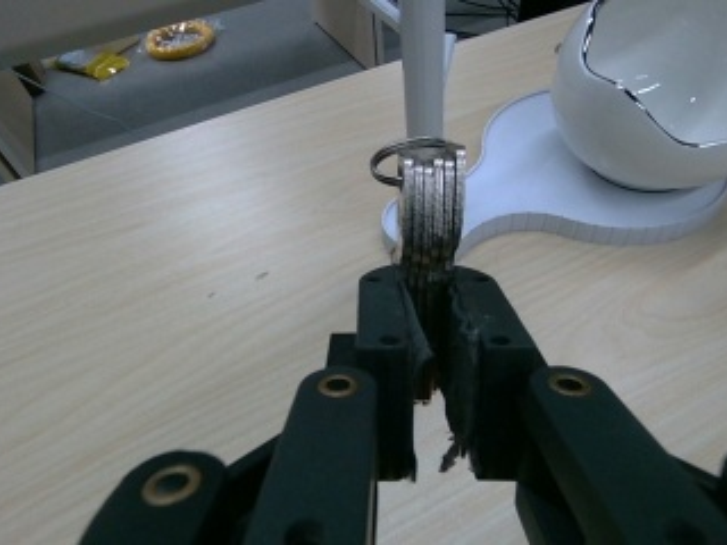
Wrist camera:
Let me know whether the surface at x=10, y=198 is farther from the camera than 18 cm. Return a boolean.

True

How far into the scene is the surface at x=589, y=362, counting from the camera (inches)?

10.1 in

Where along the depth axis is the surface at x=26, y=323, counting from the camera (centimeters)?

31.2 cm

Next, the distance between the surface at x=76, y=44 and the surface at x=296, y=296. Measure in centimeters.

148.1 cm

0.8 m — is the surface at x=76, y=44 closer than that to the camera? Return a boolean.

False

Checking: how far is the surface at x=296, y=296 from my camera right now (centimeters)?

30.5 cm

